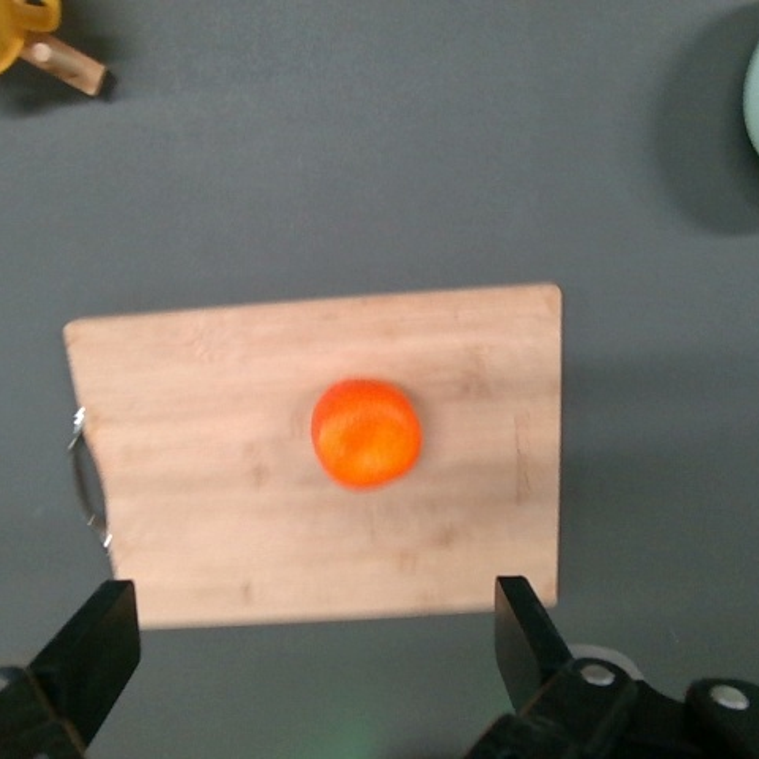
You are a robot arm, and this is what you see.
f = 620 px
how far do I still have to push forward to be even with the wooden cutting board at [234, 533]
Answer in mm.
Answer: 281 mm
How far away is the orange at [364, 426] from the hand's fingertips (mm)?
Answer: 209 mm
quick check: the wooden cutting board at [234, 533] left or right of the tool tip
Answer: left
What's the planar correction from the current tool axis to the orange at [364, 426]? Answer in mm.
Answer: right: 14 mm; up: 20 mm
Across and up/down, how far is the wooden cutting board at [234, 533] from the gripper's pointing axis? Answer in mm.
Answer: left: 80 mm; down: 71 mm
